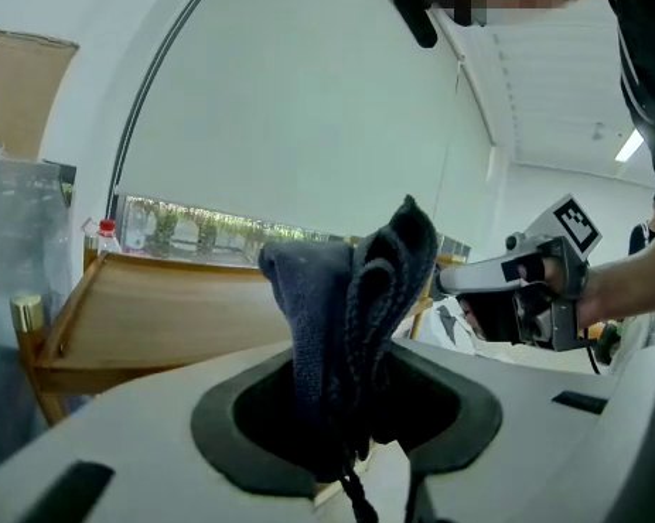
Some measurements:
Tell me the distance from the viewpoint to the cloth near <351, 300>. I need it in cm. 8.5
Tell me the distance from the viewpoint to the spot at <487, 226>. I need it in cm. 277.1
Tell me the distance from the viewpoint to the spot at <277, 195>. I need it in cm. 72.3
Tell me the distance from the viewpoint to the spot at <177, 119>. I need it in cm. 43.6
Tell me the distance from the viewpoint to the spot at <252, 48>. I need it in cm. 45.1
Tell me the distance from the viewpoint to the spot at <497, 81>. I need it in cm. 138.7
